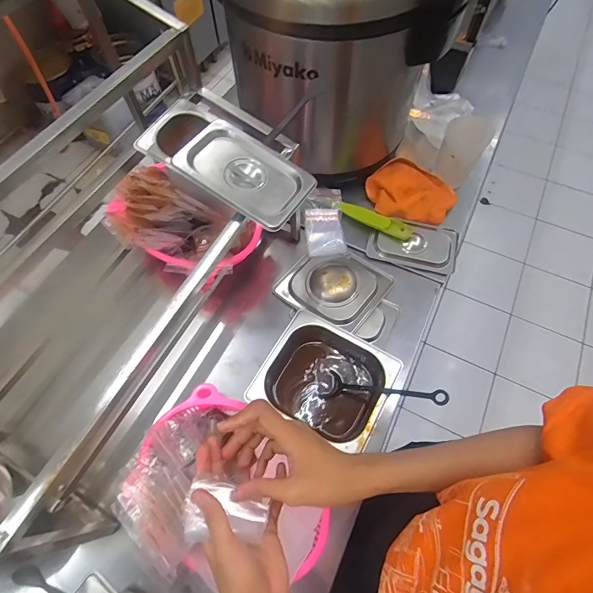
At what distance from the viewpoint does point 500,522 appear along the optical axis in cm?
24.2

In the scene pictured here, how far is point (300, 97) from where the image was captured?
654mm

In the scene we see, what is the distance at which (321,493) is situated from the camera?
12.96 inches

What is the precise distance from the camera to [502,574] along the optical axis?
227mm

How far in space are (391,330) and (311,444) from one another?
1.199 feet

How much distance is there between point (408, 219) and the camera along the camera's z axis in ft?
2.31

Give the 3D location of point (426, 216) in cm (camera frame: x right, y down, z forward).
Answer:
(26.2, -16.0, 70.3)

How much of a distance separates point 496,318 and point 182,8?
85.99 inches

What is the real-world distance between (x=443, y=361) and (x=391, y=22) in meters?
1.18

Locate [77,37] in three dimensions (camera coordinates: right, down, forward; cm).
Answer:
(-116.0, -137.7, 185.8)

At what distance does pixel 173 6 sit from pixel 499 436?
7.635 feet

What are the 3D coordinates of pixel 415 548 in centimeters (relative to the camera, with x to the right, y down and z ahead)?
(10.6, 22.3, 31.1)

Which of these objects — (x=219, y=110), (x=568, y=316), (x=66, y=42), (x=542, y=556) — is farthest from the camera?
(x=66, y=42)

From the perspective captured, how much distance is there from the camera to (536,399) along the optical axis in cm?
133.3

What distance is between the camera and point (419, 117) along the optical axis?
2.686 ft

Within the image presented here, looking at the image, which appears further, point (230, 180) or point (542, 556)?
point (230, 180)

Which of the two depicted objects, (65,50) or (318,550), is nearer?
(318,550)

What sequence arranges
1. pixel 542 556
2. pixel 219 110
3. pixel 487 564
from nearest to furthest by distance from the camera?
pixel 542 556
pixel 487 564
pixel 219 110

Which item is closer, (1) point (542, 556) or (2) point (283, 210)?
(1) point (542, 556)

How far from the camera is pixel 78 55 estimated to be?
75.52 inches

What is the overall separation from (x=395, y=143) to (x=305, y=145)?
20.7cm

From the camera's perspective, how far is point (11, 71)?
186.6cm

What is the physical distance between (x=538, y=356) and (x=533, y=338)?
3.74 inches
